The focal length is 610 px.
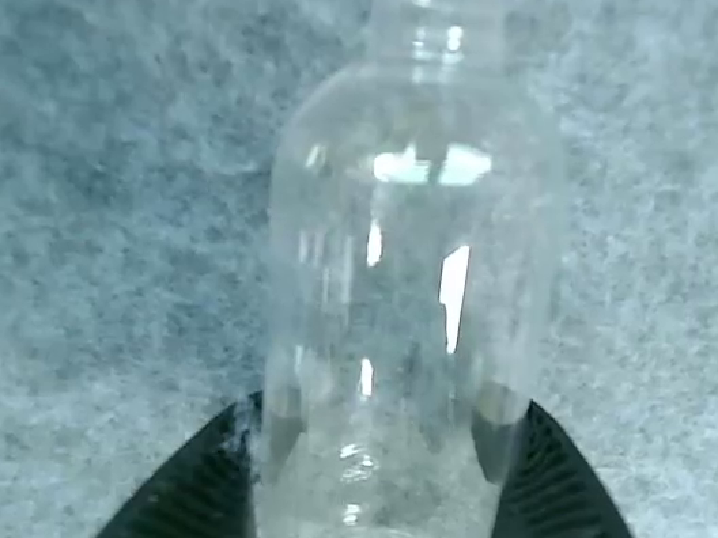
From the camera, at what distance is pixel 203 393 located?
123 mm

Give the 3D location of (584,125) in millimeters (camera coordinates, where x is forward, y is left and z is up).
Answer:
(103, -38, 24)

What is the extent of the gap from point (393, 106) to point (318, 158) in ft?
0.05

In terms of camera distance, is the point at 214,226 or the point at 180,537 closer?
the point at 180,537

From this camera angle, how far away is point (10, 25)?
0.335ft

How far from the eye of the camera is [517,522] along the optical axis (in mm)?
88

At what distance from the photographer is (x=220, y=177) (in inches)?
4.27

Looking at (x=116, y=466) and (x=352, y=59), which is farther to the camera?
(x=116, y=466)

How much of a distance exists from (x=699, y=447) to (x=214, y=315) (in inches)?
4.00

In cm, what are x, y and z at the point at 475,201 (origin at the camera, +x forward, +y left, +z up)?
(10.1, -1.9, 1.1)

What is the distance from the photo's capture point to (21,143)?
0.11 metres

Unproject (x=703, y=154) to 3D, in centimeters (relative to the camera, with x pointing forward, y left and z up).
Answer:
(10.4, -5.9, 2.0)

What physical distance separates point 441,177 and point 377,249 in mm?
16

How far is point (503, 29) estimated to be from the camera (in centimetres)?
9.9

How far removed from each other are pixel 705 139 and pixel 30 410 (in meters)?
0.14

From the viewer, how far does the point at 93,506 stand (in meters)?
0.13

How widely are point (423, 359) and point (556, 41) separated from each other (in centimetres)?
5.8

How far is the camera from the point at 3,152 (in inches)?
4.28

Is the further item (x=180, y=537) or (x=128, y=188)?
(x=128, y=188)

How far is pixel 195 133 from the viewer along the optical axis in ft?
0.35
